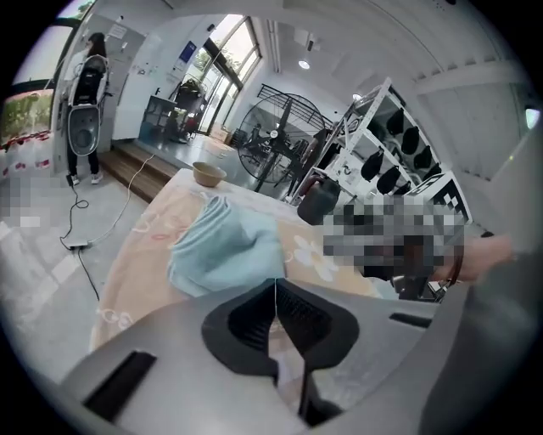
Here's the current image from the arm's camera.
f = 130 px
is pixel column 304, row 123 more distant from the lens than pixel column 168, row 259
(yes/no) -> Yes.
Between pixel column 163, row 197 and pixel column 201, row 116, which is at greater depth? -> Pixel column 201, row 116.
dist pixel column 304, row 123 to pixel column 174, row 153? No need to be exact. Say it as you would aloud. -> Five hundred seventy-four centimetres.
